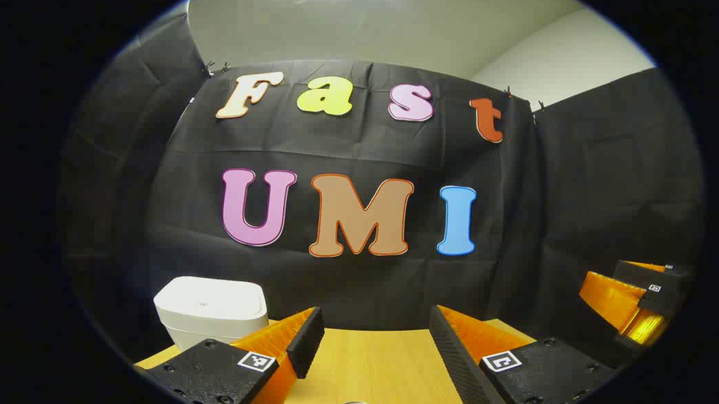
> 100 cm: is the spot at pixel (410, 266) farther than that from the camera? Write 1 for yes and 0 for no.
0
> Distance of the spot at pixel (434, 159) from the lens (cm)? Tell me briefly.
Relative to the camera, the spot at pixel (434, 159) sits at a depth of 72.4 cm.
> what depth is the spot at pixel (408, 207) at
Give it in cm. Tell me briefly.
From the viewpoint of this photo, the spot at pixel (408, 207) is 70.7 cm away.
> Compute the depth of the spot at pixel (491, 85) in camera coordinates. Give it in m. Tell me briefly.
The spot at pixel (491, 85) has a depth from the camera of 1.389 m.
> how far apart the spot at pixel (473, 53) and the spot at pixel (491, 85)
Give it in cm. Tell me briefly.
Between the spot at pixel (473, 53) and the spot at pixel (491, 85), the distance is 43.6 cm.
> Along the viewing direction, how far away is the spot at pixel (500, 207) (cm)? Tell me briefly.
The estimated depth of the spot at pixel (500, 207) from the camera is 65.5 cm.
